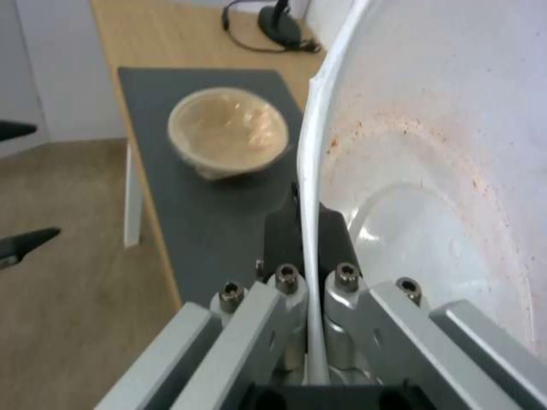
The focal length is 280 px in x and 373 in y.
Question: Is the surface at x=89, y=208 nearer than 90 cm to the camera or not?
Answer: No.

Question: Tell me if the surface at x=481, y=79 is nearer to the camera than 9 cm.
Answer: No.

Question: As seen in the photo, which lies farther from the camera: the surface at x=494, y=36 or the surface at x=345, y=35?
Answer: The surface at x=494, y=36.

